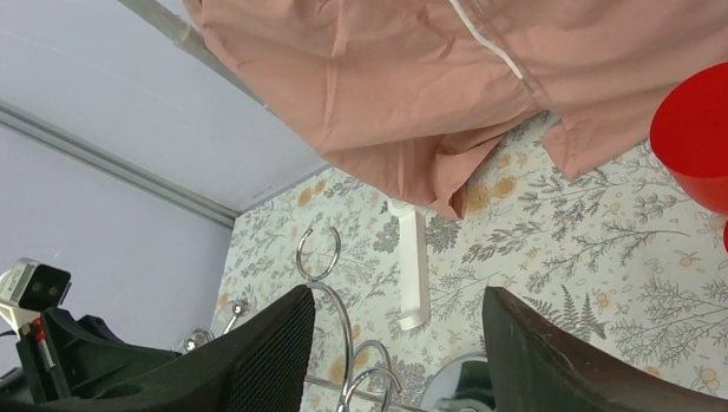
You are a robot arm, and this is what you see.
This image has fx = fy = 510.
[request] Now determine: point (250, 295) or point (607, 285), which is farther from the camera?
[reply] Point (250, 295).
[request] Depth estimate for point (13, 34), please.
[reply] 751 millimeters.
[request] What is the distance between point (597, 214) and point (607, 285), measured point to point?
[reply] 77 millimeters.
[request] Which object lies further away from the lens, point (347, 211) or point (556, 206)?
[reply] Point (347, 211).
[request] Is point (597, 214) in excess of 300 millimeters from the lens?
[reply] Yes.
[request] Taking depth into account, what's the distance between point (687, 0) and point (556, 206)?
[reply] 227 millimeters.
